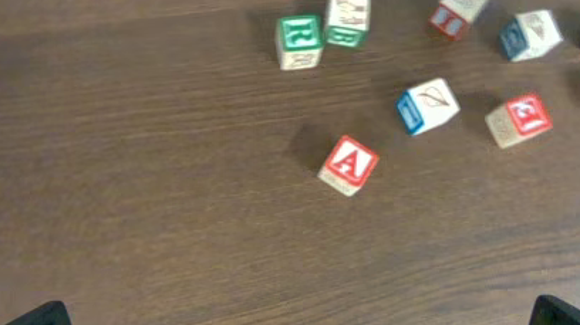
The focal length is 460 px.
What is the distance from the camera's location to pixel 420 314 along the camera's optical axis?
1.099ft

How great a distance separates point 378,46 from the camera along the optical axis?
0.392 metres

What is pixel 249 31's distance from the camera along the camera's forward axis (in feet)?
1.263

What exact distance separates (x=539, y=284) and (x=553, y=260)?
23 millimetres

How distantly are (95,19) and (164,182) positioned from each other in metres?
0.149

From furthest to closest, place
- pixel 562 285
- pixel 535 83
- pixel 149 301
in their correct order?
pixel 535 83, pixel 562 285, pixel 149 301

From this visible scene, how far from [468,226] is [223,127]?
8.10 inches

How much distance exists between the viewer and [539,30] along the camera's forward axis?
37.3cm

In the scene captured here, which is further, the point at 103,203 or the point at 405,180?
the point at 405,180

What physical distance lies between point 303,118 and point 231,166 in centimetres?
6.9

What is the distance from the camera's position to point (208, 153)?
0.355 meters

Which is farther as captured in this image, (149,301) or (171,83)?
(171,83)

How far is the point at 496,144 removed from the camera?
0.376m

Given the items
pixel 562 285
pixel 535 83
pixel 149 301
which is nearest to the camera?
pixel 149 301

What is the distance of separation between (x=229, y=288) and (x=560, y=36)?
36.3cm

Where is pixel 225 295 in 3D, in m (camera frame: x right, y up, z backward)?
(-0.046, -0.095, -0.328)

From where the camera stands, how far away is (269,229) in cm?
34.3

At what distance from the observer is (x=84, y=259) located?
328 mm

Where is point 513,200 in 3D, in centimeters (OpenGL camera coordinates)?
(18.0, -3.1, -36.4)

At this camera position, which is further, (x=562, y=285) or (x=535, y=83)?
(x=535, y=83)

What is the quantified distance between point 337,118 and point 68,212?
8.37 inches

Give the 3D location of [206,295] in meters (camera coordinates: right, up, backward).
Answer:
(-0.058, -0.094, -0.327)

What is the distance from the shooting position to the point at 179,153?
1.158ft
